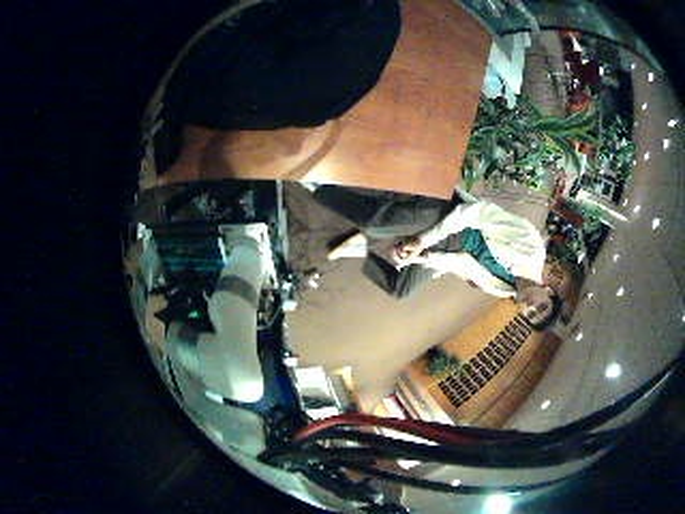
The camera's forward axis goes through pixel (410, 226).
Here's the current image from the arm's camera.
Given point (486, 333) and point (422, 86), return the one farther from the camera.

point (486, 333)

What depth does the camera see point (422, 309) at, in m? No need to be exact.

2.4 metres

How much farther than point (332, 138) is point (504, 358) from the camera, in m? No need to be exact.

3.1 metres

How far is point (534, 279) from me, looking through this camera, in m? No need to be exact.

0.6 metres

